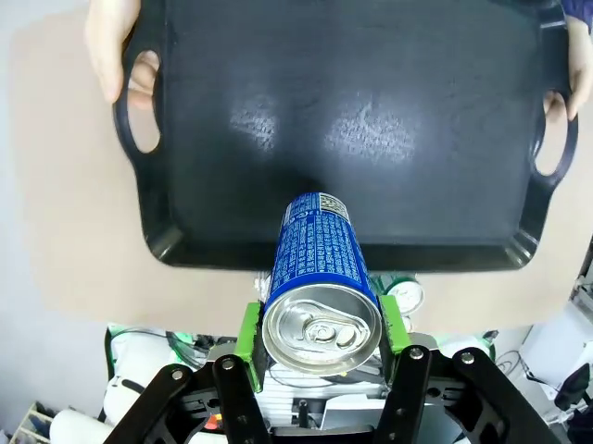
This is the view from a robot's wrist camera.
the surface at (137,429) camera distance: 3 inches
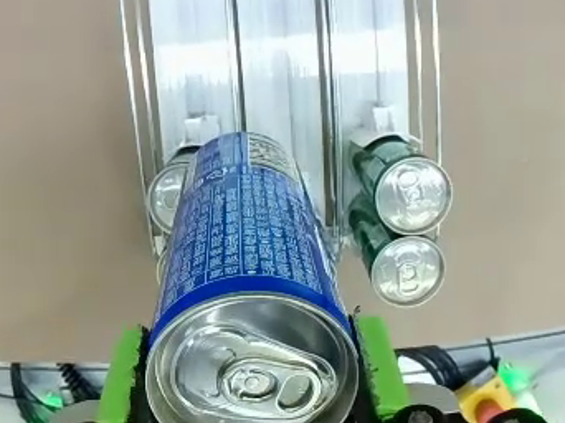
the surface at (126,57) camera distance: 19 inches
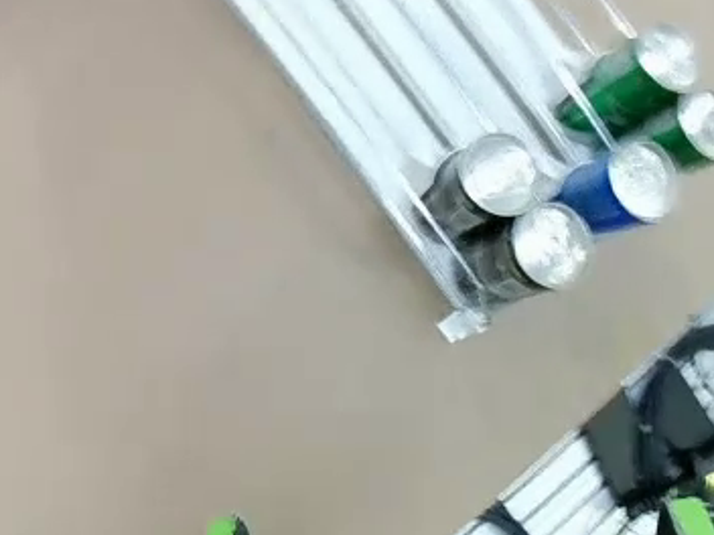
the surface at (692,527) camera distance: 5 inches
